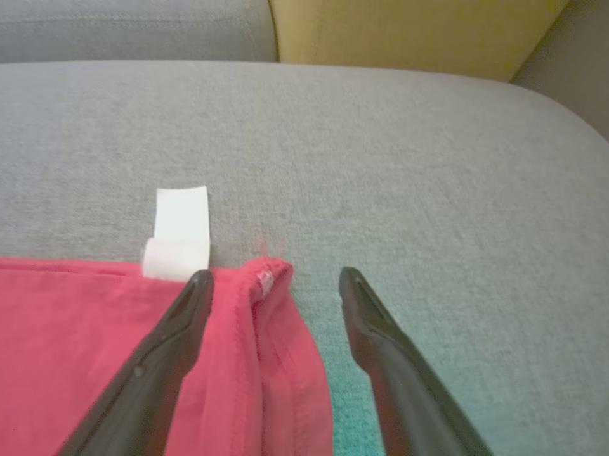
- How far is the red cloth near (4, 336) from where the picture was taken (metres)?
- 0.115 metres
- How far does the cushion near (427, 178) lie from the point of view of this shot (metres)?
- 0.190 metres
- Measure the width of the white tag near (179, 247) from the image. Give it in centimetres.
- 2.5 centimetres
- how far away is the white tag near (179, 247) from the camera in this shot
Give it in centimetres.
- 13.6 centimetres
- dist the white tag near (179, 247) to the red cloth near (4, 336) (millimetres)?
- 73 millimetres
